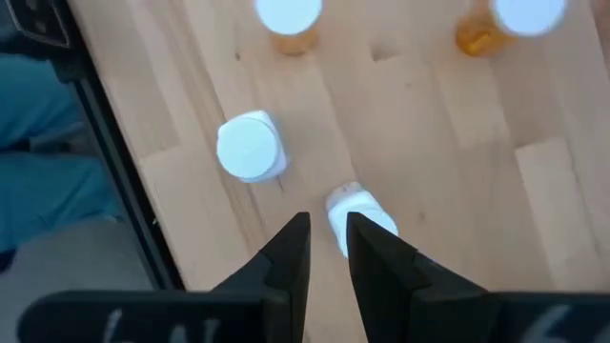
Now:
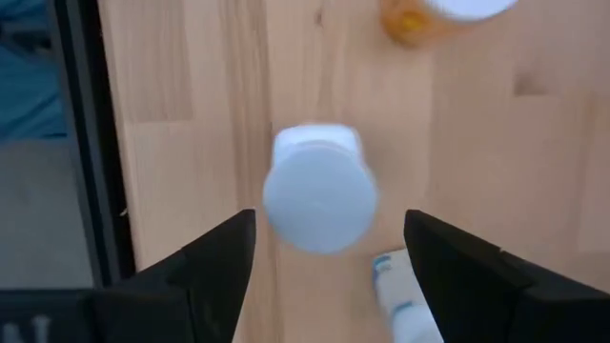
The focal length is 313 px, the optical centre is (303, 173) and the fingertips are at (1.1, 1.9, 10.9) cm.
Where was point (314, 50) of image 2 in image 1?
[241, 76]
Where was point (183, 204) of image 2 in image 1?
[191, 203]
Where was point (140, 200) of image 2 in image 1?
[163, 211]
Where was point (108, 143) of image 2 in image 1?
[132, 176]
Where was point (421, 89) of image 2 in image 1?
[315, 78]
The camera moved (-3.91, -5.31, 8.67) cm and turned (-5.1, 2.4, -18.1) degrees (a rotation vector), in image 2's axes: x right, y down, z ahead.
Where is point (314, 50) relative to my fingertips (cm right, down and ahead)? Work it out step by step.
In image 1: (241, 76)
Lens distortion: small
With the camera's turn undone = (241, 76) rotated by (5.1, -2.4, 18.1) degrees = (264, 27)
Parallax in x = 264 − 314 = -50 px
Pixels from centre = 264 − 303 = -39 px
Depth = (focal length × move right − pixels from centre × move ahead) ÷ parallax = (313 × (-3.91) − (-39) × 8.67) ÷ (-50) = (-1223.83 − (-338.13)) ÷ (-50) = -885.7 ÷ (-50) = 17.7 cm
Right of the camera = (x − centre x) × depth ÷ focal length = (314 − 303) × 17.7 ÷ 313 = 0.6 cm
Down from the camera = (y − centre y) × depth ÷ focal length = (50 − 173) × 17.7 ÷ 313 = -7.0 cm
From the fingertips = (right, down, depth) − fingertips = (0.6, -7.0, 17.7) − (1.1, 1.9, 10.9) = (-0.5, -8.9, 6.8) cm
Between the fingers? no
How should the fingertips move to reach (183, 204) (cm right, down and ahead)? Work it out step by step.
In image 1: (191, 203)
Lens distortion: small
With the camera's turn undone = (191, 203) rotated by (5.1, -2.4, 18.1) degrees = (177, 137)
Parallax in y = 137 − 204 = -67 px
Pixels from centre = 137 − 173 = -36 px
Depth = (focal length × move down − pixels from centre × move ahead) ÷ parallax = (313 × (-5.31) − (-36) × 8.67) ÷ (-67) = (-1662.03 − (-312.12)) ÷ (-67) = -1349.91 ÷ (-67) = 20.1 cm
Right of the camera = (x − centre x) × depth ÷ focal length = (183 − 303) × 20.1 ÷ 313 = -7.7 cm
Down from the camera = (y − centre y) × depth ÷ focal length = (204 − 173) × 20.1 ÷ 313 = 2.0 cm
From the fingertips = (right, down, depth) − fingertips = (-7.7, 2.0, 20.1) − (1.1, 1.9, 10.9) = (-8.8, 0.1, 9.2) cm
Between the fingers? no
